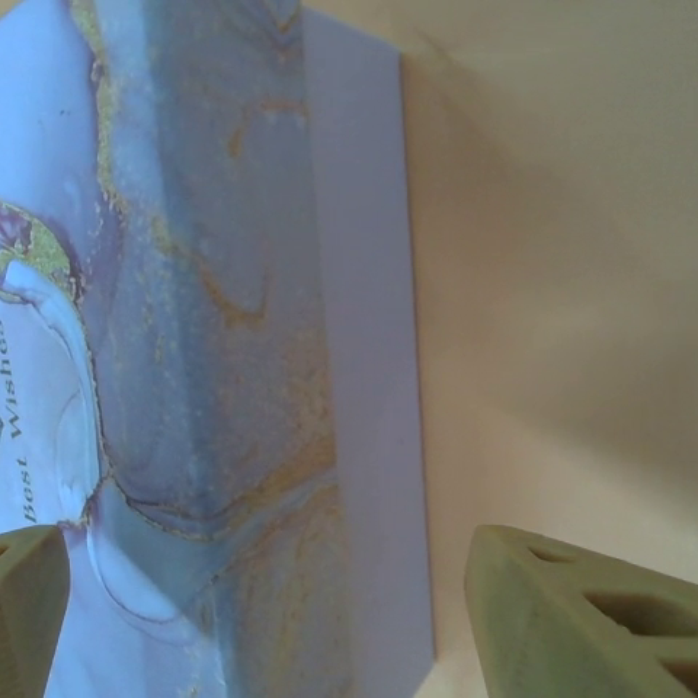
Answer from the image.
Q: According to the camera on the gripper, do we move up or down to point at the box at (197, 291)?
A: up
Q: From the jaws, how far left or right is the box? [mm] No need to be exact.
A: 10 to the left
